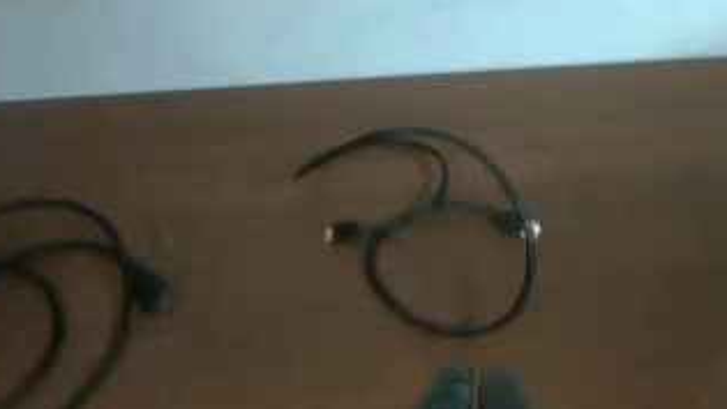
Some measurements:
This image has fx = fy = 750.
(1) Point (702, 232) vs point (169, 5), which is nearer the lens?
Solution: point (702, 232)
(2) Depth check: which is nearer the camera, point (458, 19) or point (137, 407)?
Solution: point (137, 407)
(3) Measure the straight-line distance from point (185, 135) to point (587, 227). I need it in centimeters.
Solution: 35.8
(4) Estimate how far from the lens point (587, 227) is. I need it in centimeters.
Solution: 58.5
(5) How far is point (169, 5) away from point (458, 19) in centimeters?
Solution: 25.2
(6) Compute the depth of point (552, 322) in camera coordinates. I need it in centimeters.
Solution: 53.3
